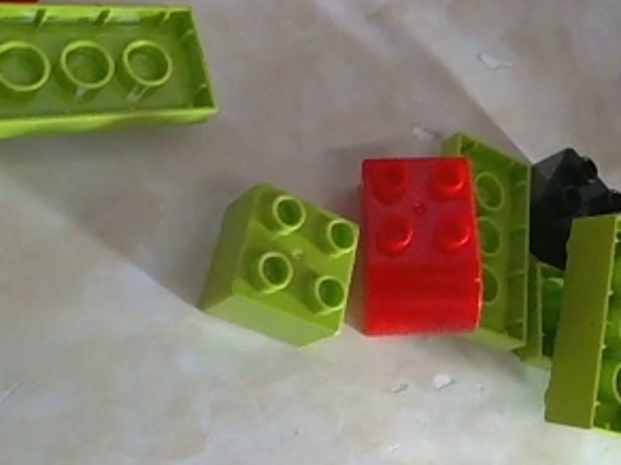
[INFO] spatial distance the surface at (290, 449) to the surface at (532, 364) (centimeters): 8.6
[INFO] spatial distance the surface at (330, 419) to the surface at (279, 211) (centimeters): 5.8
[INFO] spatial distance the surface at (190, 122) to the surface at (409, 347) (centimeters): 9.1
